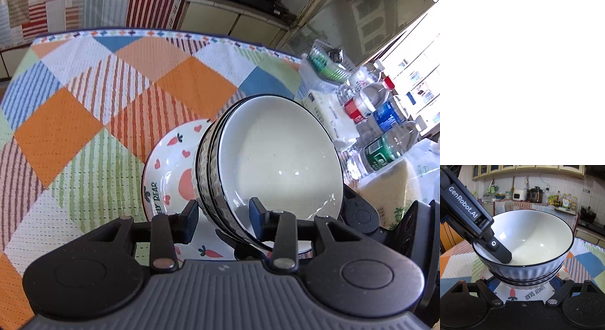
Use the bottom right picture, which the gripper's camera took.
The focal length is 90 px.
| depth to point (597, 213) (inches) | 42.8 |
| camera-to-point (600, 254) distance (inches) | 13.7 |
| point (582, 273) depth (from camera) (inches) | 10.2 |
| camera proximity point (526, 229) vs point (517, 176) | point (526, 229) |
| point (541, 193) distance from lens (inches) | 52.6 |
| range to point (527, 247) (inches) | 5.7 |
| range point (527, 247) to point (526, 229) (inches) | 1.2 |
